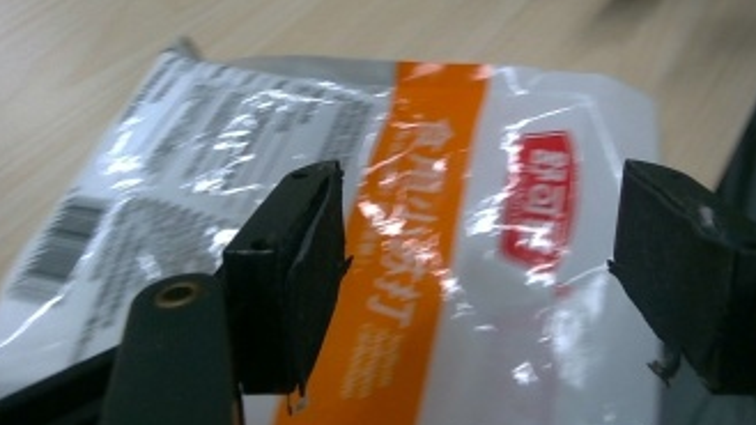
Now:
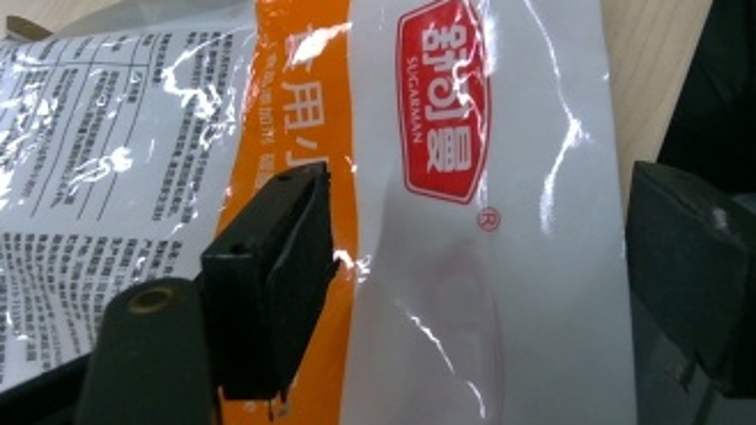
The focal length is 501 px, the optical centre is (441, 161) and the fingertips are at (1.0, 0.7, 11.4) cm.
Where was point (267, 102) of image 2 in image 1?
[391, 164]
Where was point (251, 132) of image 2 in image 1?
[372, 182]
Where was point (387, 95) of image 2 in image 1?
[496, 185]
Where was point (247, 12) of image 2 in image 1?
[385, 94]
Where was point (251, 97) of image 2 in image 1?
[377, 157]
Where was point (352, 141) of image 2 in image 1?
[460, 211]
